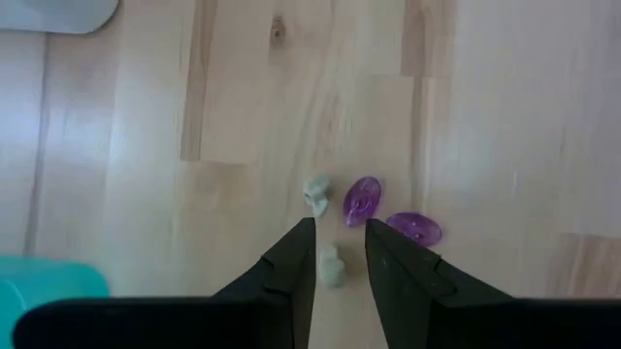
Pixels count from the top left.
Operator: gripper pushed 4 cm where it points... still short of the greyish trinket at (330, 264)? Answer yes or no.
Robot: No
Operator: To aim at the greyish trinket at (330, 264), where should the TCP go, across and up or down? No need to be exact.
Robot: 0 cm left; 3 cm down
